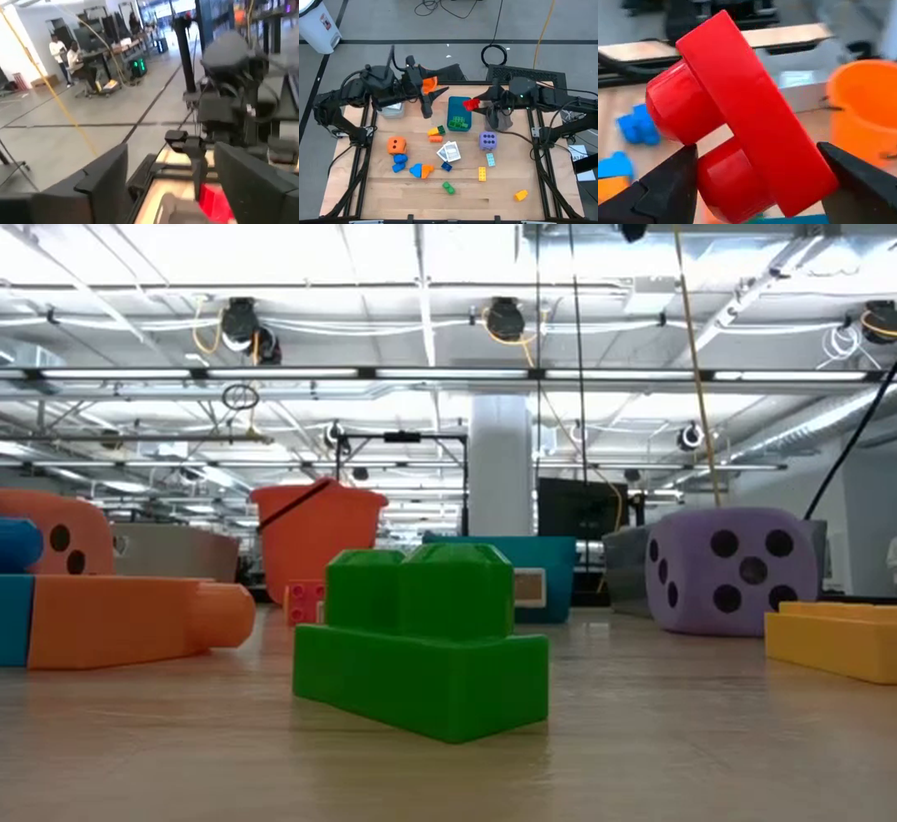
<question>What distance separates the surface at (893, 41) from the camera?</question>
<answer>Roughly 82.7 inches.</answer>
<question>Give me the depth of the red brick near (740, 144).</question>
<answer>Roughly 3.5 inches.</answer>
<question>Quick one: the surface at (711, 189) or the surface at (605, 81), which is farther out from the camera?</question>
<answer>The surface at (605, 81).</answer>
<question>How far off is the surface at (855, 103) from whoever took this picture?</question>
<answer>Roughly 21.7 inches.</answer>
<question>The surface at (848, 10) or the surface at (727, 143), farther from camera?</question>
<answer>The surface at (848, 10).</answer>
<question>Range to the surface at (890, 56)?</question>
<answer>Roughly 85.9 inches.</answer>
